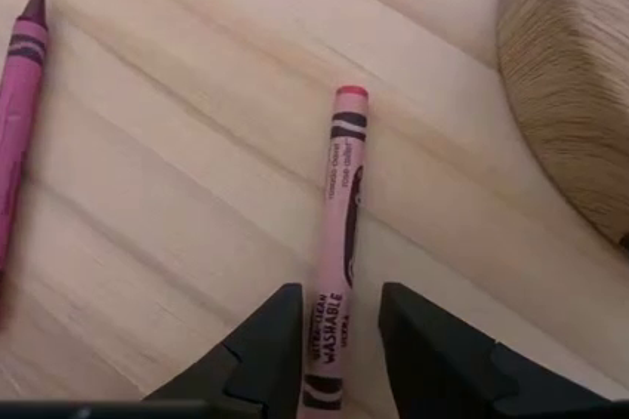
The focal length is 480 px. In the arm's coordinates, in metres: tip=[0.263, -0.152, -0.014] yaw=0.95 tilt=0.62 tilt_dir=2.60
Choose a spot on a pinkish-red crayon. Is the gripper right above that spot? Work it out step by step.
Pinkish-red crayon: at (332, 230)
Spot straight below the gripper: (349, 299)
Error right in the picture: about -0.003 m
Error up in the picture: about 0.013 m
Picture right, in the arm's axes = (cos(yaw), sin(yaw)) = (cos(0.95), sin(0.95)) = (0.582, 0.813)
Picture up, in the arm's axes = (-sin(yaw), cos(yaw)) = (-0.813, 0.582)
Move = error right * picture right + error up * picture up = -0.003 * (0.582, 0.813) + 0.013 * (-0.813, 0.582) = (-0.012, 0.005) m
New position = tip + move = (0.263, -0.152) + (-0.012, 0.005) = (0.251, -0.147) m
Distance to move = sqrt((-0.012)^2 + 0.005^2) = 0.013 m
Lined up (within 0.02 m)? 0.013 < 0.02, so yes
